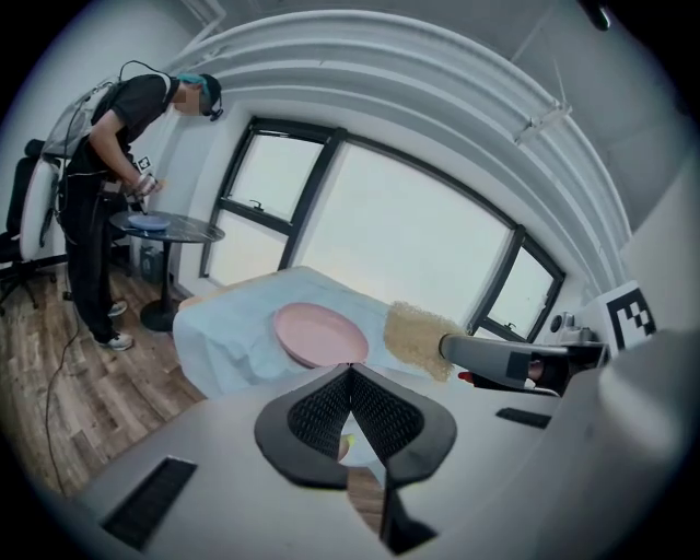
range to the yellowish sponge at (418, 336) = 153 mm.
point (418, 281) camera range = 1217 mm.
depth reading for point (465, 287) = 1175 mm.
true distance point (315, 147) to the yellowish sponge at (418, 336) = 1512 mm.
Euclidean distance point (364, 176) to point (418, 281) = 904 mm.
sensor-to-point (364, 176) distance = 1132 mm.
